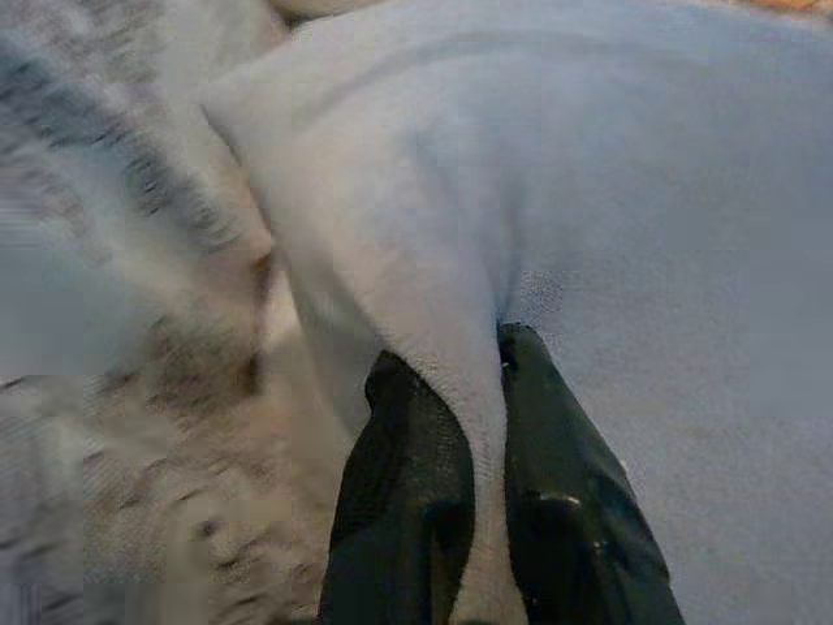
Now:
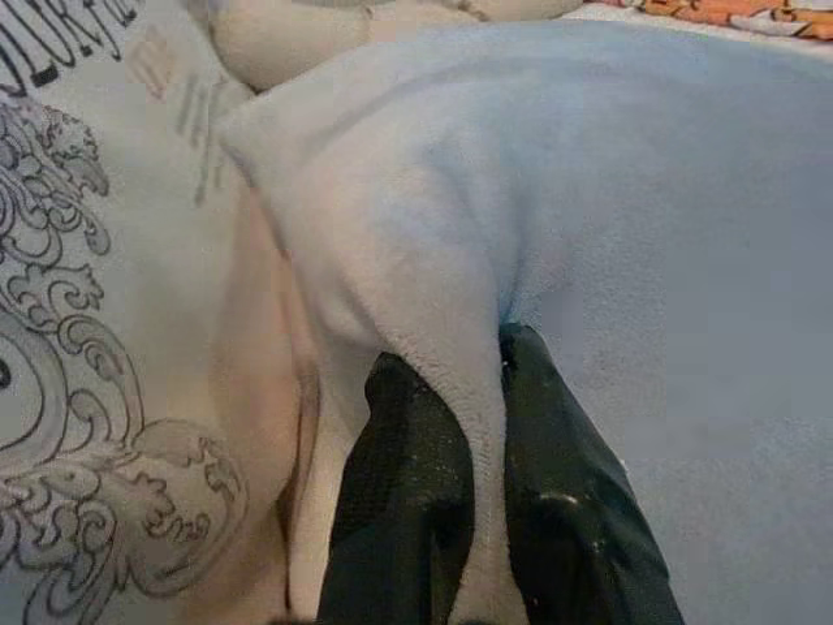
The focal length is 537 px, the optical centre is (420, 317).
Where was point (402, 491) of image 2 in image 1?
on the gripper
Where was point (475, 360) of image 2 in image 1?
moved
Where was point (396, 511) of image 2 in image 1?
on the gripper
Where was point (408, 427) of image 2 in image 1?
on the gripper
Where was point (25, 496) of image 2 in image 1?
out of view
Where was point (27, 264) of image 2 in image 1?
out of view
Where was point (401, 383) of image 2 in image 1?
on the gripper
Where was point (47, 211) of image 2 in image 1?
out of view
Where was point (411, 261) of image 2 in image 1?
moved
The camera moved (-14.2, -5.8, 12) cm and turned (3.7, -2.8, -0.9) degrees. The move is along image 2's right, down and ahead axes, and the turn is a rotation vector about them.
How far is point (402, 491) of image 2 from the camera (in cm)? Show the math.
Same point in image 1: it moves with the camera, so can't triangulate
Depth ≈ 6.0 cm
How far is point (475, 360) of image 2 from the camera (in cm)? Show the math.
Same point in image 1: it moved, so can't triangulate
Depth ≈ 7.3 cm
